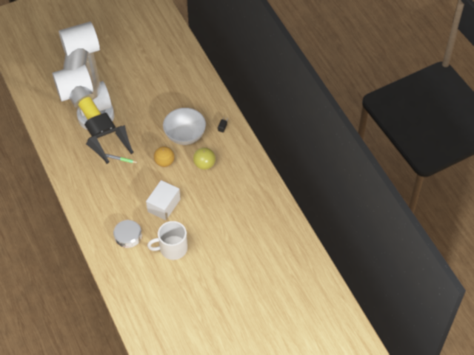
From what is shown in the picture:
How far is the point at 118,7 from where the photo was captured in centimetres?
359.8

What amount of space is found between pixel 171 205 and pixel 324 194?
56.5cm

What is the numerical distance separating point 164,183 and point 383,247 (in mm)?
705

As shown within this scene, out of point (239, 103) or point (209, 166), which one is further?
point (239, 103)

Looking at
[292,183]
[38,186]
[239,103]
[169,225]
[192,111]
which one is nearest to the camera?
[169,225]

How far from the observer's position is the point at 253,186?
124.37 inches

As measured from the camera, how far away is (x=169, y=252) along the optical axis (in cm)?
297.6

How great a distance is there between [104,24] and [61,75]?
2.015 feet

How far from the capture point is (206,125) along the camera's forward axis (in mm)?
3297

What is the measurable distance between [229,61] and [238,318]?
125.0cm

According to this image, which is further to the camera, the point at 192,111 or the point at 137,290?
the point at 192,111

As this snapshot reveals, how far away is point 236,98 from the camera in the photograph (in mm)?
3902

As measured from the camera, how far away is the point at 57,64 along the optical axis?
344.7 cm

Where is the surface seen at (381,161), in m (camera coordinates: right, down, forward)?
(0.631, -0.069, 4.300)

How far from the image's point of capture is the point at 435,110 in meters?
3.875

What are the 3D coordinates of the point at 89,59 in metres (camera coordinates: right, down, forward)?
(-0.458, -0.368, 3.072)

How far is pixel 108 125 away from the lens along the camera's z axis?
2983mm
